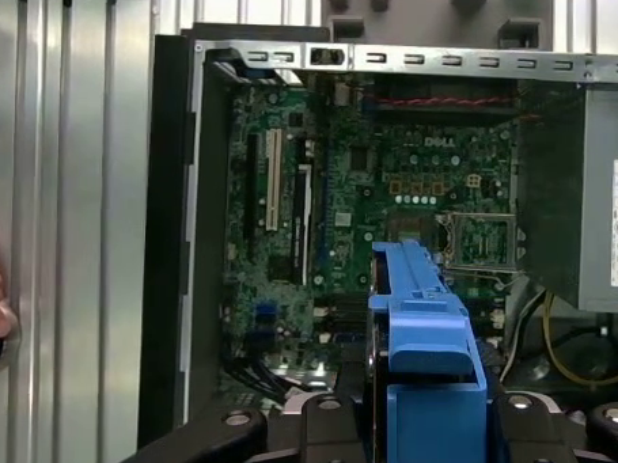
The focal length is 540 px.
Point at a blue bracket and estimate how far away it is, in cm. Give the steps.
Location: (435, 413)
Edges: (389, 365), (478, 356)
Span in the image = sqrt((478 - 389)^2 + (365 - 356)^2) = 89 px
Physical span: about 2.0 cm
Distance = focal length * physical span / span in the image = 540 * 2.0 / 89 = 12.1 cm
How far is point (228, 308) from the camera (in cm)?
45.3
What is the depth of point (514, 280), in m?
0.473
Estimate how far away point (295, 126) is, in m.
0.465
